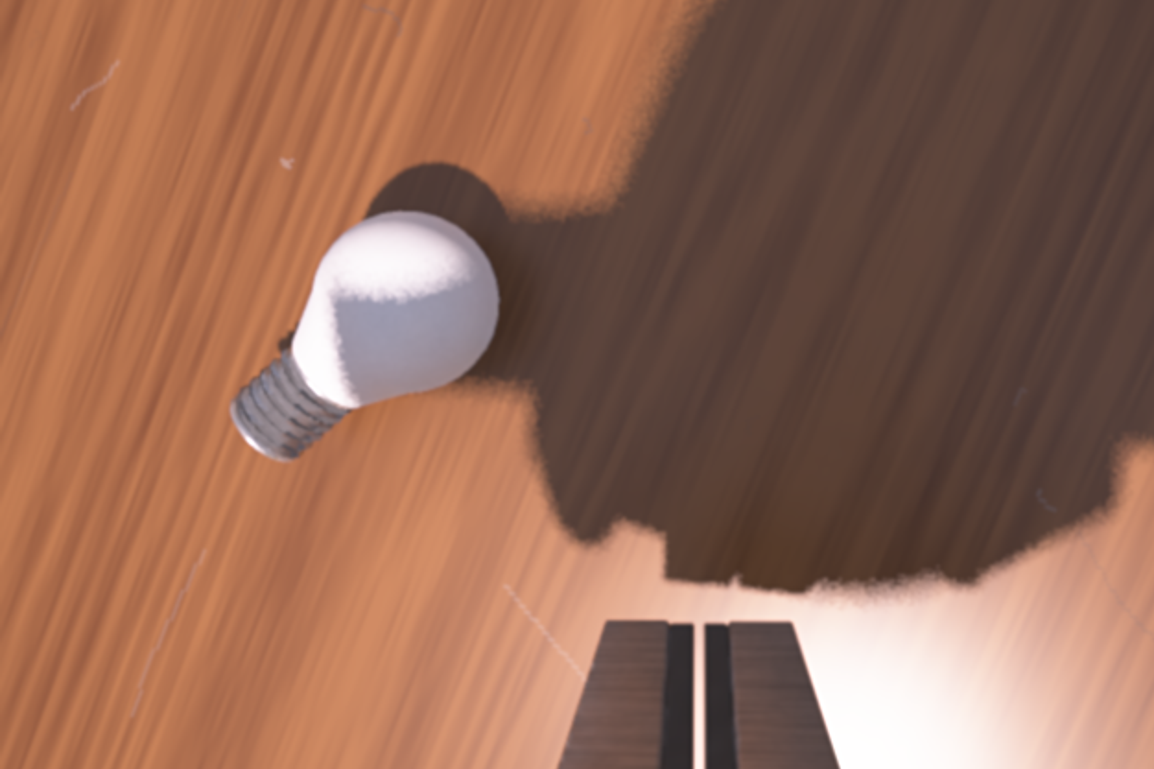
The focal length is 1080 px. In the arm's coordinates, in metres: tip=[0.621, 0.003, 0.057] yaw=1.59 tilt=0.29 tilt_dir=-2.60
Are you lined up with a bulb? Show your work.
Bulb: pixel (373, 331)
Spot straight below the gripper: (737, 623)
Offset right in the image ≈ -0.041 m
Offset up in the image ≈ 0.039 m
Image right, in the arm's axes = (cos(yaw), sin(yaw)) = (cos(1.59), sin(1.59)) = (-0.019, 1.000)
Image up, in the arm's axes = (-sin(yaw), cos(yaw)) = (-1.000, -0.019)
Move = offset right × image right + offset up × image up = -0.041 × (-0.019, 1.000) + 0.039 × (-1.000, -0.019) = (-0.038, -0.042) m
New position = tip + move = (0.621, 0.003) + (-0.038, -0.042) = (0.583, -0.039) m
Distance to move = √((-0.038)² + (-0.042)²) = 0.057 m
Lined up (within 0.02 m)? 0.057 ≥ 0.02, so no
